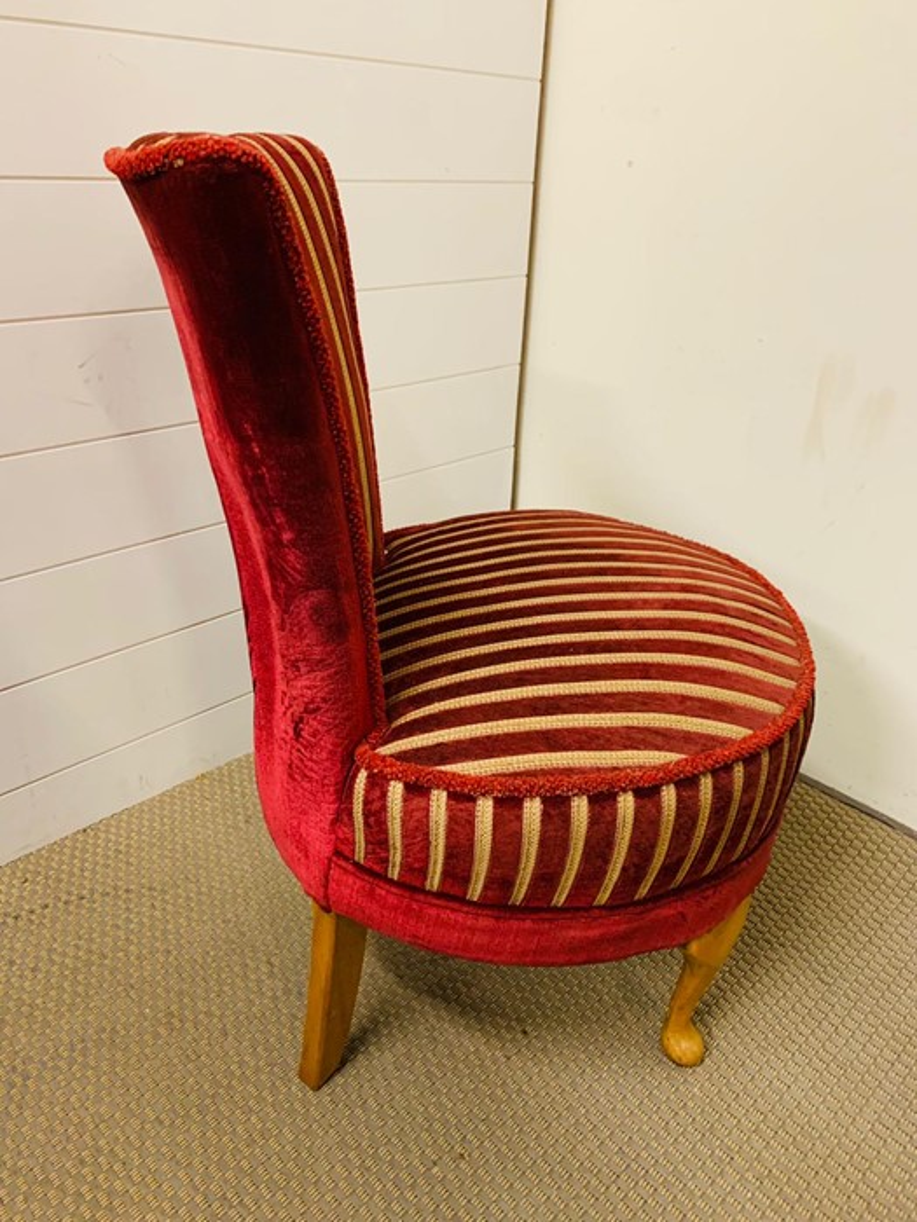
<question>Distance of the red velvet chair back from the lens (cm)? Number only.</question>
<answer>82.2</answer>
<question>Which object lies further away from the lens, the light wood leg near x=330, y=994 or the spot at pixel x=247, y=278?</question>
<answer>light wood leg near x=330, y=994</answer>
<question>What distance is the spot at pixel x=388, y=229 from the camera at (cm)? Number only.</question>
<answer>141.2</answer>
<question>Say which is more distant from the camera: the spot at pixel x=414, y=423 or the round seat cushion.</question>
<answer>spot at pixel x=414, y=423</answer>
